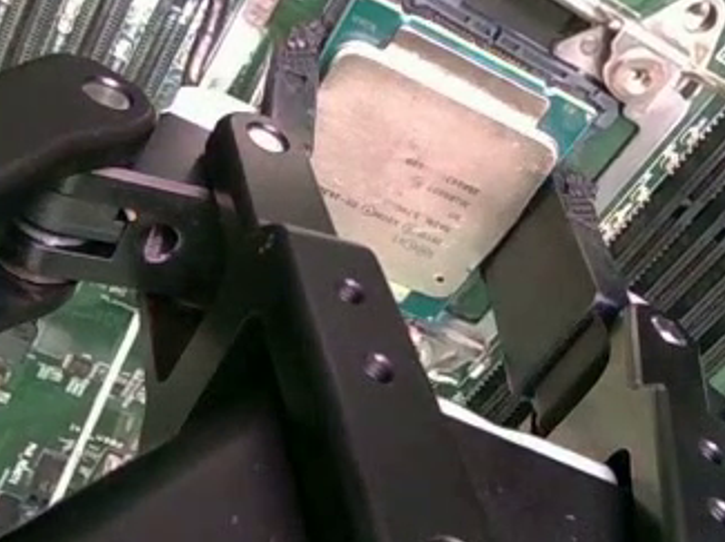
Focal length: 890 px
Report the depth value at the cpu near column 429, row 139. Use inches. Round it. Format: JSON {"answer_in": 6}
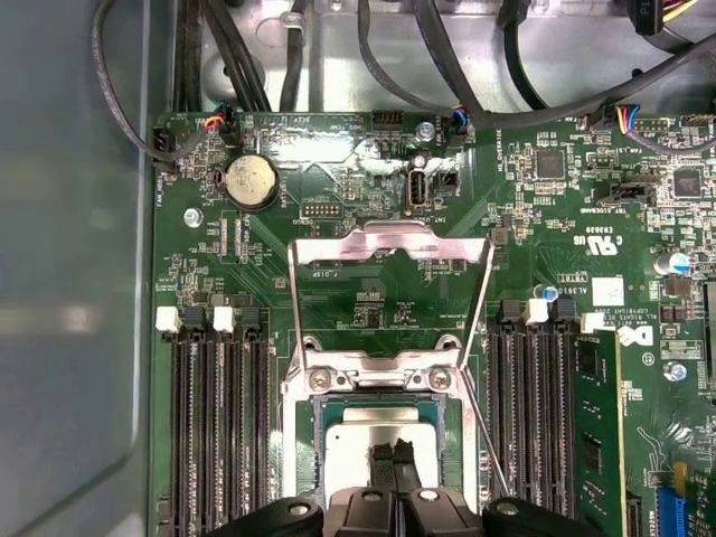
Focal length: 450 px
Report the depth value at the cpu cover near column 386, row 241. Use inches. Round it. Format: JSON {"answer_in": 5}
